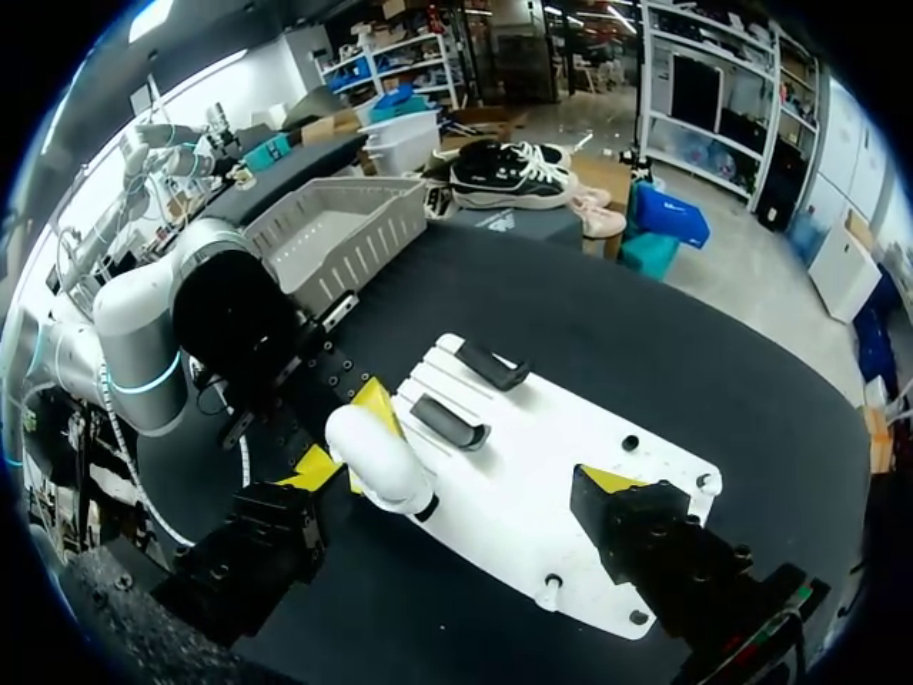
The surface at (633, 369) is 0.000 m above the table.
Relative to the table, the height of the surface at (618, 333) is 0.000 m.
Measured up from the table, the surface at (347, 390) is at 0.118 m.
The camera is 0.243 m above the table.
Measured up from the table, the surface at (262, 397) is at 0.126 m.
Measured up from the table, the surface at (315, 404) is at 0.119 m.
